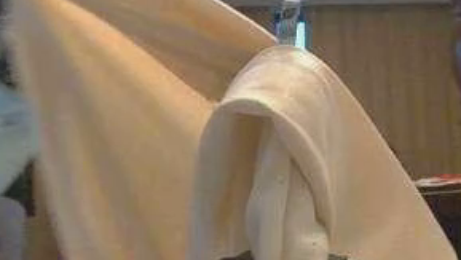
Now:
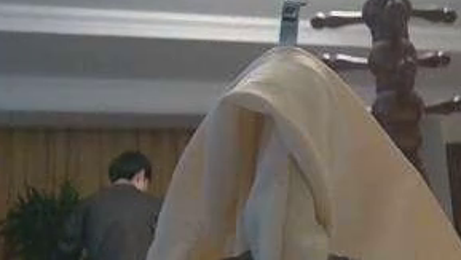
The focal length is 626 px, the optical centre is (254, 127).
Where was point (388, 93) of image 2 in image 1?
out of view
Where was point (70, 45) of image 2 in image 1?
out of view
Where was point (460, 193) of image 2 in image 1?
out of view
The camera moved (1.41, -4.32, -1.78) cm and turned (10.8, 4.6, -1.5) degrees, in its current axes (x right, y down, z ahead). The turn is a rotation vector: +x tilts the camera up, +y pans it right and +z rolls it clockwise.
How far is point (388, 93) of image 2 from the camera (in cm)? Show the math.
In image 1: out of view, so can't triangulate
Estimated depth ≈ 104.0 cm
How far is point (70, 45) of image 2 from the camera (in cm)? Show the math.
In image 1: out of view, so can't triangulate
Estimated depth ≈ 382.0 cm
